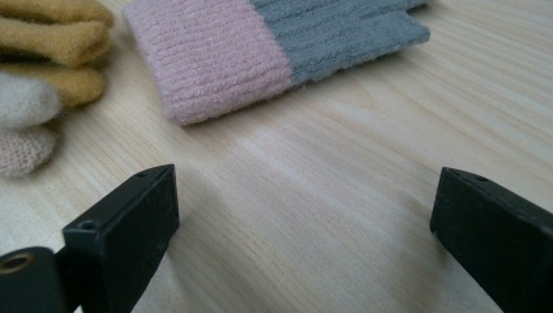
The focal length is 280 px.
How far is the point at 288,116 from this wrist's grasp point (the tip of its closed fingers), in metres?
0.03

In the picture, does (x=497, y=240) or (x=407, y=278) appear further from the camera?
(x=407, y=278)

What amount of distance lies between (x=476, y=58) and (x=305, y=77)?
0.295 feet

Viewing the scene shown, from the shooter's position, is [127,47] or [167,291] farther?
[127,47]

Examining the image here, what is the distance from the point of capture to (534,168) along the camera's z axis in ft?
0.36

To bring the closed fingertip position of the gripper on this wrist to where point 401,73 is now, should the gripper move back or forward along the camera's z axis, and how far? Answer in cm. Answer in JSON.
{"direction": "forward", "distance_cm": 2.1}

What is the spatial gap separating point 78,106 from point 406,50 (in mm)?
156

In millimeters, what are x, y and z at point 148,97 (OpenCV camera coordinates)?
(-57, -26, 126)

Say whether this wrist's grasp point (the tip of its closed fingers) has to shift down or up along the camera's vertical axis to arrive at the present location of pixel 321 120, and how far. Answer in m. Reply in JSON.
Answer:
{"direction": "up", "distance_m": 0.022}

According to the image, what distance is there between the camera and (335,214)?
10.2 cm

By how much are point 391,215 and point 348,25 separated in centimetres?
8.4

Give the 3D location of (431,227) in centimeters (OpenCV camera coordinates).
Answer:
(5.4, 2.5, 9.9)

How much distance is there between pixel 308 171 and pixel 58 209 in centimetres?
9.3

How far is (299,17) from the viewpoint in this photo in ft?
0.42

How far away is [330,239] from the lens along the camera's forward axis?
9.8cm

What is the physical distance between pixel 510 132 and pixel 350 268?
91 millimetres

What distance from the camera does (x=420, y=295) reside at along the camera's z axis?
0.295ft

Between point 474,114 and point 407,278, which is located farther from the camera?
point 474,114

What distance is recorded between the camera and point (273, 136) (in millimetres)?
117

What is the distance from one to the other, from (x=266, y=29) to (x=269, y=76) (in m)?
0.03

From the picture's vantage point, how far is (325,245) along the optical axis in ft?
0.32

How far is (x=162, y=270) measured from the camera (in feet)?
0.30

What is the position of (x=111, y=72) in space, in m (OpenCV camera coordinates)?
(-0.078, -0.040, 0.133)

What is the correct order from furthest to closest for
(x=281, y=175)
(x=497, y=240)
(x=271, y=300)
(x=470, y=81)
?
(x=470, y=81) > (x=281, y=175) > (x=271, y=300) > (x=497, y=240)

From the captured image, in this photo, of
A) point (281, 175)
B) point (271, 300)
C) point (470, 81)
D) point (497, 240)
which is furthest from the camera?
point (470, 81)

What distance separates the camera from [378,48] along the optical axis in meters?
0.12

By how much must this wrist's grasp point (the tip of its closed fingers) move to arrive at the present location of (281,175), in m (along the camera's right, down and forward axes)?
(-0.007, 0.001, -0.004)
